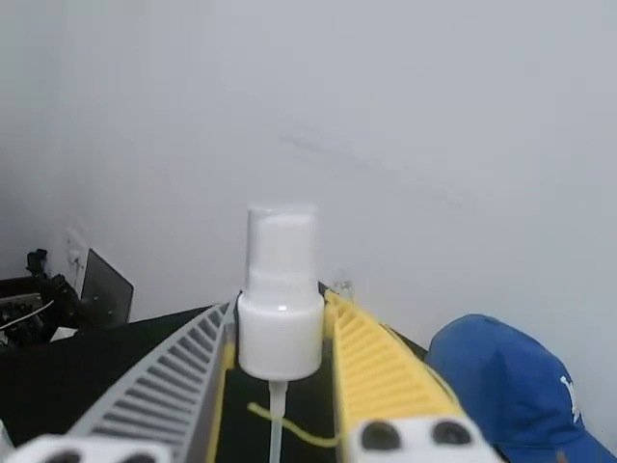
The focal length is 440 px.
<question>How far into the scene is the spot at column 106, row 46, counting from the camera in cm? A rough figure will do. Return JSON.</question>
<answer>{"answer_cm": 103}</answer>
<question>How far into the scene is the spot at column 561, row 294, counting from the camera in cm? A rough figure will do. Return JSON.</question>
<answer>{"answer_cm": 48}</answer>
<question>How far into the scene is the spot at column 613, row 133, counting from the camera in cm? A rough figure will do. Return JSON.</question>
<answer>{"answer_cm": 44}</answer>
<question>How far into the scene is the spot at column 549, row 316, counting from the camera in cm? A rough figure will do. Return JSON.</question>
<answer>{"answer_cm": 49}</answer>
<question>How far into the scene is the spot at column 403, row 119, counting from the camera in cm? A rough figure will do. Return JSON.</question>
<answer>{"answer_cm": 58}</answer>
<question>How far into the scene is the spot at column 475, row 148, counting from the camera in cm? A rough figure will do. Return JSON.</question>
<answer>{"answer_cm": 52}</answer>
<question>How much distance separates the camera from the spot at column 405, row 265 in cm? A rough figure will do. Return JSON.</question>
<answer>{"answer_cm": 59}</answer>
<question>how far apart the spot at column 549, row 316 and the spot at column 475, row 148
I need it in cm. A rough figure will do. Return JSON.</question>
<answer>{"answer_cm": 21}</answer>
